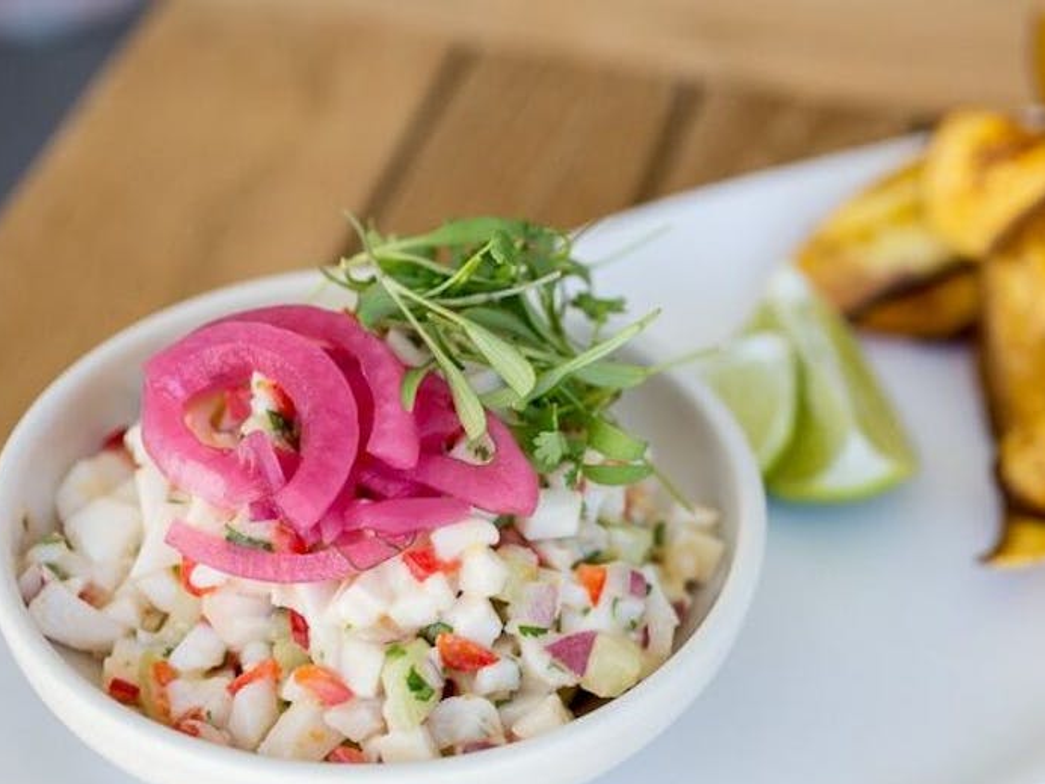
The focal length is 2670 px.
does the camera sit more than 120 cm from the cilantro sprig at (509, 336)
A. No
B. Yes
A. No

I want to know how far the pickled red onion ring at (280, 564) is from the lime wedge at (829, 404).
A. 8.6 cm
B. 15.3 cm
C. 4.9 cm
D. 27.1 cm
B. 15.3 cm

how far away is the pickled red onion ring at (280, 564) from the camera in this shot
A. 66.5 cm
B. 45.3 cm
B. 45.3 cm

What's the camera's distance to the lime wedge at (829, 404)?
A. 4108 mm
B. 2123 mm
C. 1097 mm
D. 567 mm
D. 567 mm

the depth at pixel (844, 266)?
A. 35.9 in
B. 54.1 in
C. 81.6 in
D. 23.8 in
D. 23.8 in

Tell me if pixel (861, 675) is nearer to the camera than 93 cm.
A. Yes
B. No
A. Yes

